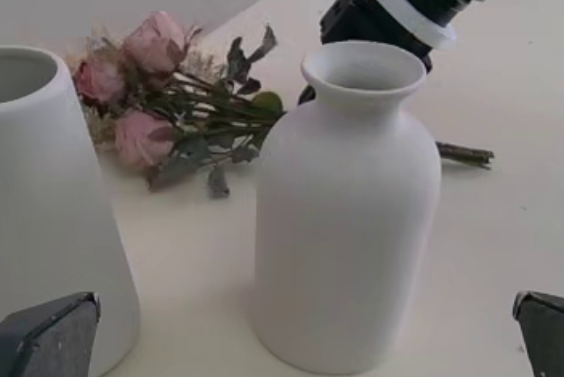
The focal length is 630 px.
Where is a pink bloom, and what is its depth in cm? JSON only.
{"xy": [143, 138], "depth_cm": 42.1}
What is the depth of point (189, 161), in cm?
42.7
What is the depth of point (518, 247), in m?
0.373
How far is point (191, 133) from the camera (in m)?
0.431
